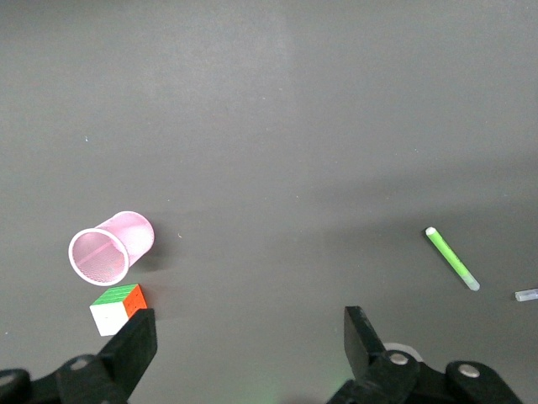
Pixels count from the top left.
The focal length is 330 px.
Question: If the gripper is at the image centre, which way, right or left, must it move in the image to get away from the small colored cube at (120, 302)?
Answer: Right

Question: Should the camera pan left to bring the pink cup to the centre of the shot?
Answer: Yes

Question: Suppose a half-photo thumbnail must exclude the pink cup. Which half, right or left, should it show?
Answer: Right

